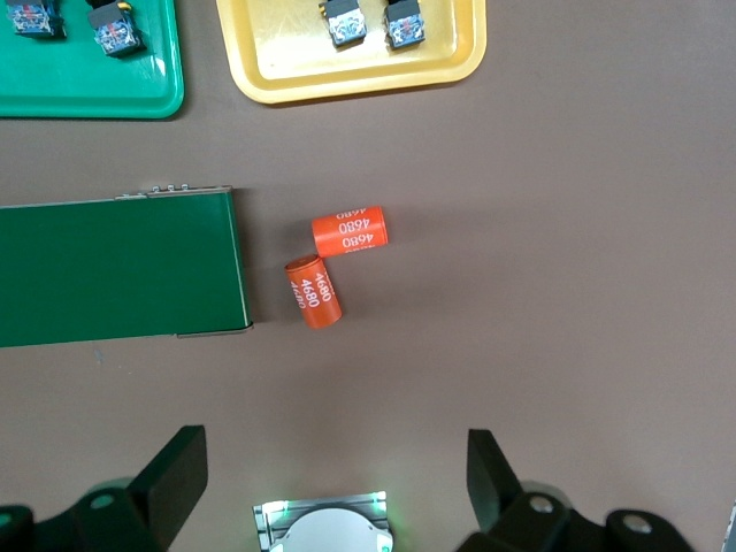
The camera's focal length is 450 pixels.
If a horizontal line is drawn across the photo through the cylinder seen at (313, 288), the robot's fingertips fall below it.
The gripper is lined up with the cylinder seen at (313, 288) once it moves 5.2 cm to the left and 0.7 cm up.
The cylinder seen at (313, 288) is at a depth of 51.4 cm.
